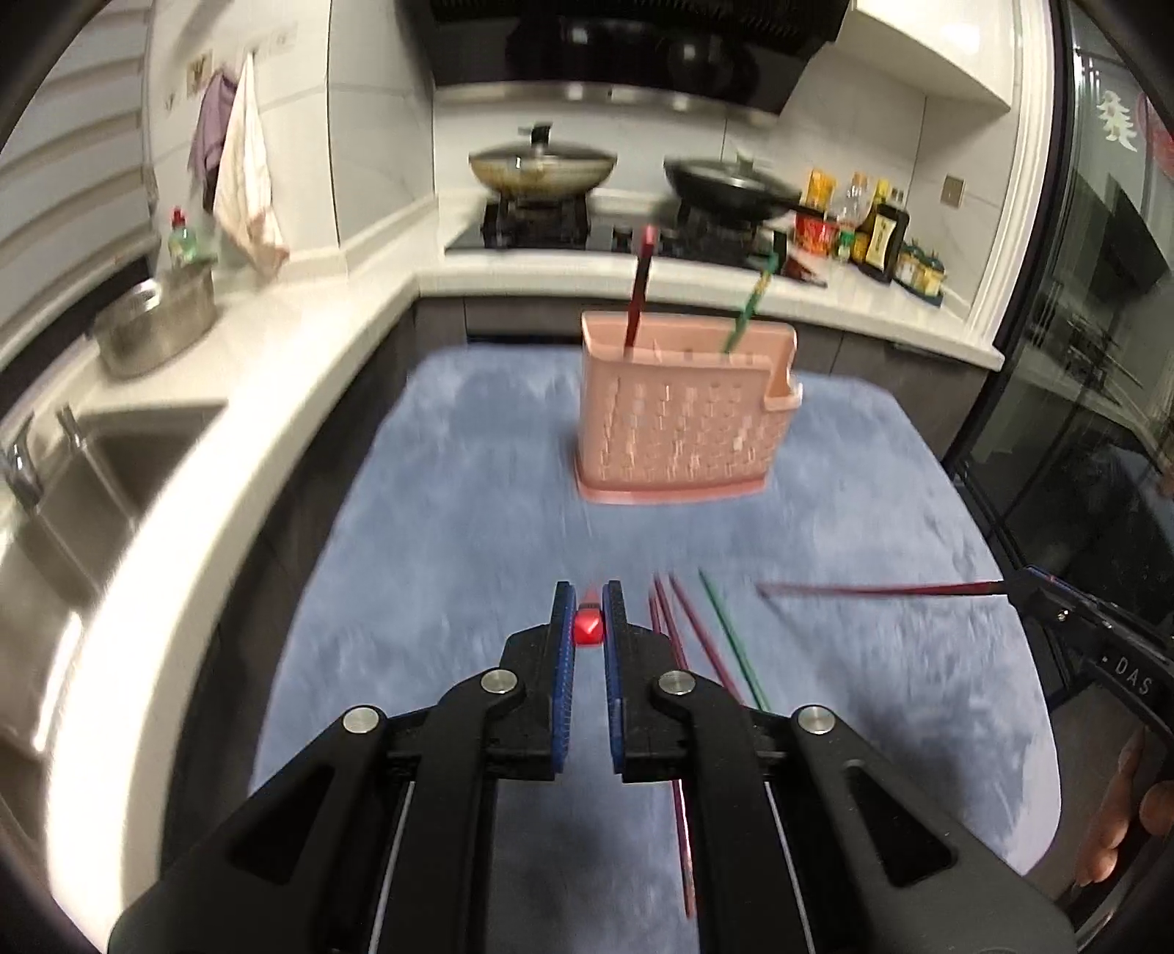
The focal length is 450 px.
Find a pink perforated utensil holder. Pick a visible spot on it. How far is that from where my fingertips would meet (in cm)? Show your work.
Where the fingertips would meet: at (587, 594), depth ≈ 13.1 cm
Pink perforated utensil holder: at (678, 418), depth ≈ 34.2 cm
Ahead = object depth - fingertip depth = 34.2 - 13.1 = 21.1 cm
Right of the fingertips ≈ 7.0 cm
Down from the fingertips ≈ -7.9 cm
Distance = sqrt(ahead^2 + right^2 + down^2) = sqrt(21.1^2 + 7.0^2 + (-7.9)^2) = 23.6 cm
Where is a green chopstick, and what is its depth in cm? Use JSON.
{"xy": [748, 309], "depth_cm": 34.4}
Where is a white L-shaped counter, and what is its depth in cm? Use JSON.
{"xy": [308, 323], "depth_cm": 51.7}
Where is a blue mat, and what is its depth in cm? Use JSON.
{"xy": [456, 529], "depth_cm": 36.6}
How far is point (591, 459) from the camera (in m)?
0.373
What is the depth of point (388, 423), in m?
0.461
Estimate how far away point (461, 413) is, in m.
0.474
